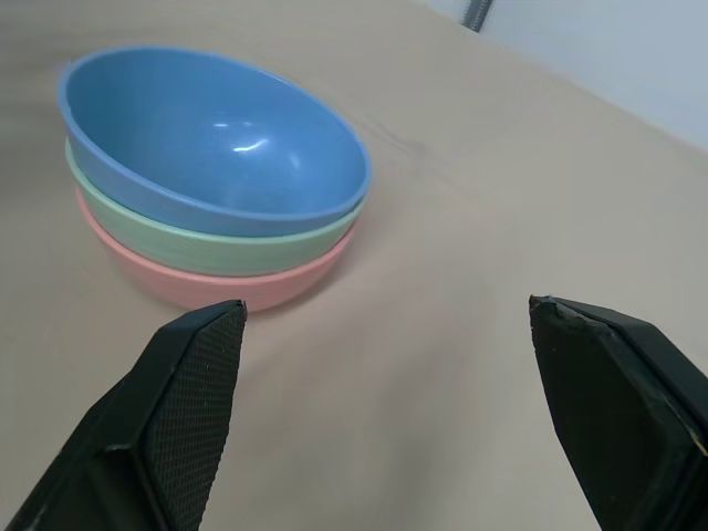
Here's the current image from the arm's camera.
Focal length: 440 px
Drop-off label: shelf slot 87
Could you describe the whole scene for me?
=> Three nested bowls, blue on top, then green, then pink, sit on a plain beige surface. Two black gripper fingers reach in from the bottom corners, and a whitish area shows at the top right.
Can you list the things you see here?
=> I see a stack of bowls on a pale surface and two black gripper fingers.
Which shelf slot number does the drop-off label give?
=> The label gives shelf slot 87.
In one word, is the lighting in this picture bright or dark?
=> Bright
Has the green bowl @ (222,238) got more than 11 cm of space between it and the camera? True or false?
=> True
